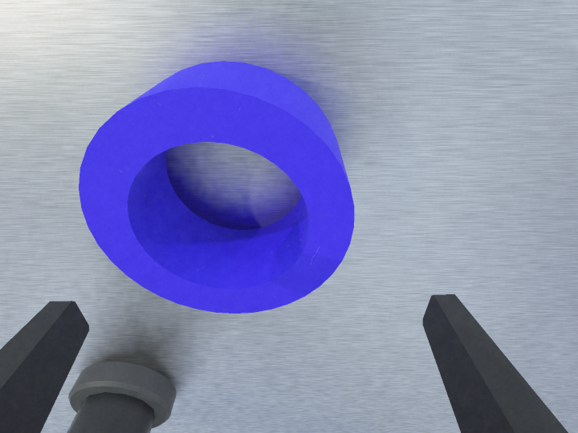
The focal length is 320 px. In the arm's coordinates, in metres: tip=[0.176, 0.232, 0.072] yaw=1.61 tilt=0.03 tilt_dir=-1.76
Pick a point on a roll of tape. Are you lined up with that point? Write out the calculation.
Roll of tape: at (197, 245)
Spot straight below the gripper: (272, 175)
Error right in the picture ~ -0.040 m
Error up in the picture ~ -0.030 m
Picture right, in the arm's axes = (cos(yaw), sin(yaw)) = (cos(1.61), sin(1.61)) = (-0.039, 0.999)
Picture up, in the arm's axes = (-sin(yaw), cos(yaw)) = (-0.999, -0.039)
Move = error right * picture right + error up * picture up = -0.040 * (-0.039, 0.999) + (-0.030) * (-0.999, -0.039) = (0.032, -0.039) m
Goal = tip + move = (0.176, 0.232) + (0.032, -0.039) = (0.208, 0.193) m
Distance to move = sqrt(0.032**2 + (-0.039)**2) = 0.050 m
Lined up (within 0.02 m)? 0.050 >= 0.02, so no
